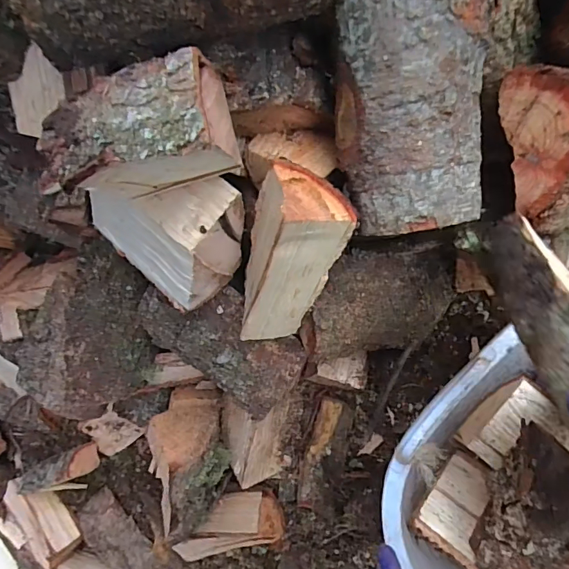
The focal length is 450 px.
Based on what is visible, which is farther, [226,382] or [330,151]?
[226,382]

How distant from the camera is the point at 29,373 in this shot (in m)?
0.709

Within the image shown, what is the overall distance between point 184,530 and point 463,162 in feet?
2.482

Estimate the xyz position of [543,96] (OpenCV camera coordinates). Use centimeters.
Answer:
(22.3, -16.2, 39.0)

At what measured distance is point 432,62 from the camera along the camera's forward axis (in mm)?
348

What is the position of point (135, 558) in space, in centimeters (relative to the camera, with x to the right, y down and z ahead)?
(-31.9, 58.6, 96.9)

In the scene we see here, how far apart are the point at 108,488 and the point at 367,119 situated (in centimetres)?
97.4

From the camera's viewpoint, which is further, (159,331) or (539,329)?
(159,331)

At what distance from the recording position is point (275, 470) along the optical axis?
0.784 metres

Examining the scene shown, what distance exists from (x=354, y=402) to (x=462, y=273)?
0.295 m

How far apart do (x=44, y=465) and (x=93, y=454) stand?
11.8cm

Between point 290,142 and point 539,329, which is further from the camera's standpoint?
point 290,142

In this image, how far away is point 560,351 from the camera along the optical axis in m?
0.316

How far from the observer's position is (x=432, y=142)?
36.4 centimetres

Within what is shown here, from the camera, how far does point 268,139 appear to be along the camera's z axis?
0.481 meters

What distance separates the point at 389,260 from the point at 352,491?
38.1 cm

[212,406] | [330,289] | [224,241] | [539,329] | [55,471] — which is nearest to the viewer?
[539,329]

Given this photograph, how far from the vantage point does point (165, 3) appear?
0.344 metres

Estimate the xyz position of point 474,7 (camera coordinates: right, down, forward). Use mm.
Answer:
(142, -208, 339)

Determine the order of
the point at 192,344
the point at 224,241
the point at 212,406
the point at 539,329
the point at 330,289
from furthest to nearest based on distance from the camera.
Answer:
the point at 212,406
the point at 192,344
the point at 330,289
the point at 224,241
the point at 539,329

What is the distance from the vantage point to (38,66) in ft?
1.401

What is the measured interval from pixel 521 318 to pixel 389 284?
0.217 meters

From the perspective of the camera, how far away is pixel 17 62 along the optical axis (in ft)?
1.372
